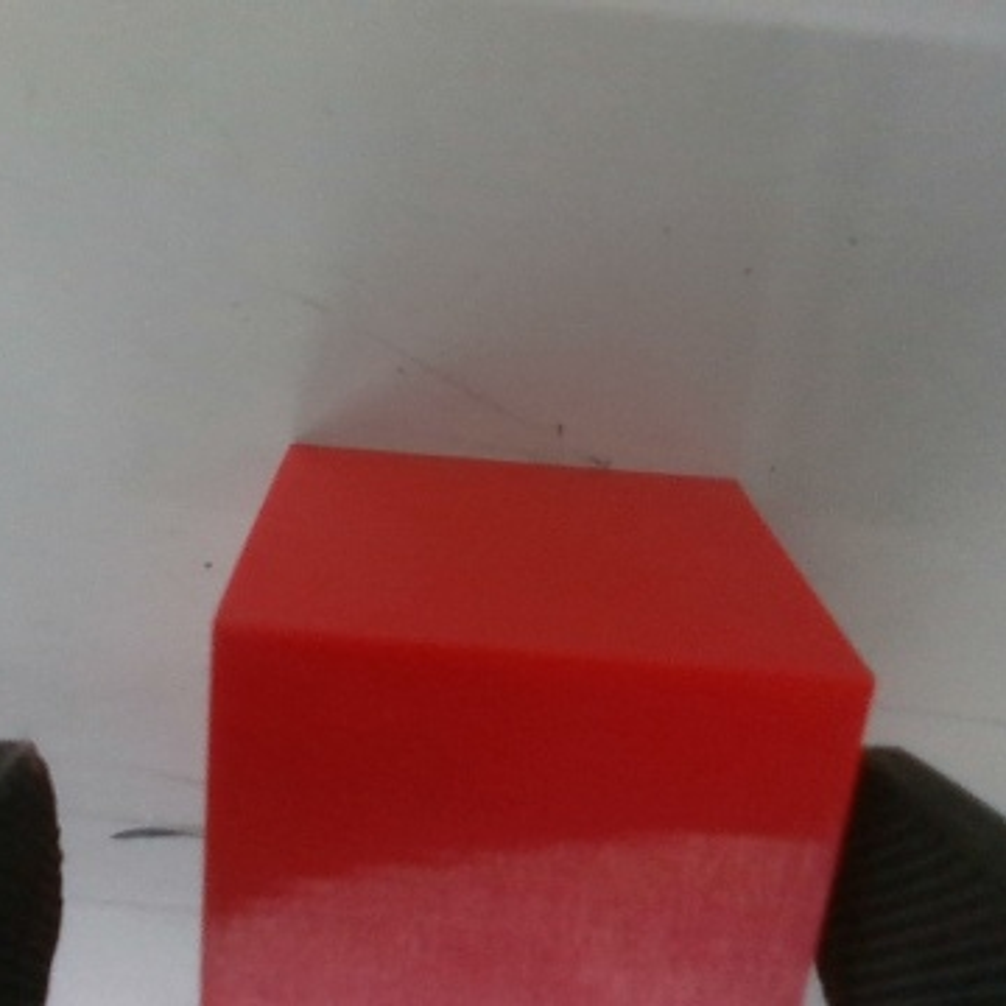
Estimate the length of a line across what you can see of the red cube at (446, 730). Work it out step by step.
Real size ≈ 5.3 cm
Edges: (212, 723), (860, 745)
Size in pixels = sqrt((860 - 212)^2 + (745 - 723)^2) = 648 px
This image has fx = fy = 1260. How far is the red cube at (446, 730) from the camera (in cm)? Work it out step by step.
Distance from the camera = focal length * real size / size in pixels = 1260 * 5.3 / 648 = 10.3 cm
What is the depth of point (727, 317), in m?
0.144
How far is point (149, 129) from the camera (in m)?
0.142
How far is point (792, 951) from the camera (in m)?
0.109
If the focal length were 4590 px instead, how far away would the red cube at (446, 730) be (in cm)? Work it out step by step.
Distance from the camera = focal length * real size / size in pixels = 4590 * 5.3 / 648 = 37.5 cm
